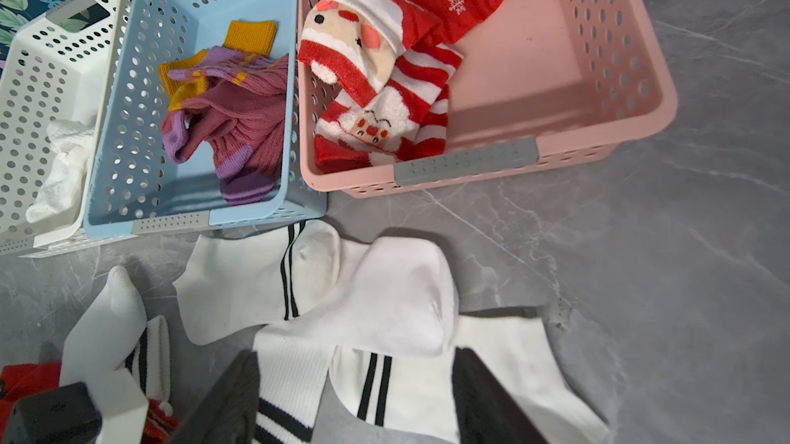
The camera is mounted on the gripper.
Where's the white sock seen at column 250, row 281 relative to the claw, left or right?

left

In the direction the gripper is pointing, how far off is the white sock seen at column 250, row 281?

179 millimetres

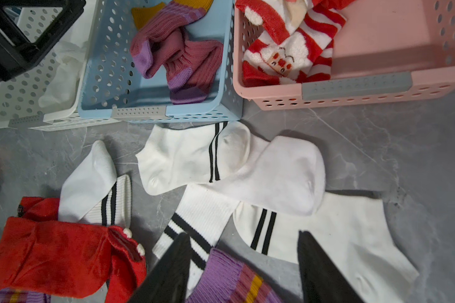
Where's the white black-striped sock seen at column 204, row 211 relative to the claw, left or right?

left

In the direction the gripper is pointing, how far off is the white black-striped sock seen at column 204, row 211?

131 millimetres

